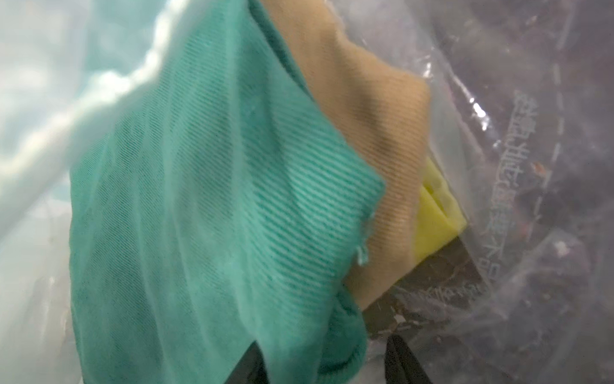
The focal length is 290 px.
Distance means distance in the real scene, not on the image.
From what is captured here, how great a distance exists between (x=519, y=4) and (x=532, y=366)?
0.396ft

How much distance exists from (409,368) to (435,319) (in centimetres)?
4.4

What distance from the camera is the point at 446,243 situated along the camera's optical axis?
0.341 ft

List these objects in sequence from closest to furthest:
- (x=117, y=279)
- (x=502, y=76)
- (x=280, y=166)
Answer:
1. (x=280, y=166)
2. (x=502, y=76)
3. (x=117, y=279)

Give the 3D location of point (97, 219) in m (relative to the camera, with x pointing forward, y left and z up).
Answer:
(0.181, 0.124, -0.015)

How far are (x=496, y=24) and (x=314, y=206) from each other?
0.105m

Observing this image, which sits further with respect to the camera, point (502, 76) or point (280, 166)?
point (502, 76)

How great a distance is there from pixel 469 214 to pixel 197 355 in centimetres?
12.5

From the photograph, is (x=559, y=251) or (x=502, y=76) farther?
(x=502, y=76)

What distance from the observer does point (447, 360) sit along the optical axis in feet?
0.342

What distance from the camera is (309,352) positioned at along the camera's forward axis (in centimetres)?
7.4

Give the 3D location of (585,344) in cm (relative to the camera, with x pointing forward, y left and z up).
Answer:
(7.7, -8.1, -4.1)

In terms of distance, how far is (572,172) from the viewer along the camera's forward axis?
8.5 cm

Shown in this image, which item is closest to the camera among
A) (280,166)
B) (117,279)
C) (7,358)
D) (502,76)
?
(280,166)

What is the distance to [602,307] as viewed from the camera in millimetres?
76

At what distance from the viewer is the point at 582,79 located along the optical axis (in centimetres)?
8.7

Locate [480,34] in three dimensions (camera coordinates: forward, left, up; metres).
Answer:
(0.115, -0.072, 0.061)

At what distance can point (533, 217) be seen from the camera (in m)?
0.091

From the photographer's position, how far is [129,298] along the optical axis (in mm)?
164

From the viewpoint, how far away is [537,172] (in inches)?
3.64

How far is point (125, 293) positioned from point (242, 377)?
12.4 cm

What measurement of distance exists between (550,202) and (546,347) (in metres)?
0.043

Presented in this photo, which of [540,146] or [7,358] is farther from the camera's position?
[7,358]
